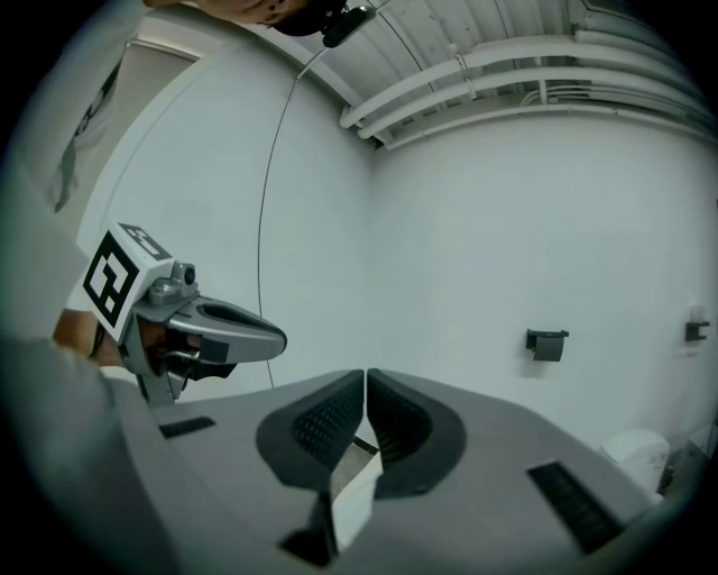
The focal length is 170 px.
further back: the spot at column 366, row 285 or the spot at column 416, row 210:
the spot at column 366, row 285
the spot at column 367, row 328 depth estimate:
123 cm
camera-to-spot at column 402, row 310 distance:
108 cm
the spot at column 248, row 389/the spot at column 401, row 182 closer to camera:
the spot at column 248, row 389
the spot at column 436, row 137 distance from lens:
105 cm
the spot at column 416, row 210–the spot at column 436, row 137 distance:
72 cm
the spot at column 367, row 328 ↔ the spot at column 248, row 389 distance:
85 cm
Euclidean distance the spot at column 366, row 285 to the spot at column 401, row 182:
88 cm
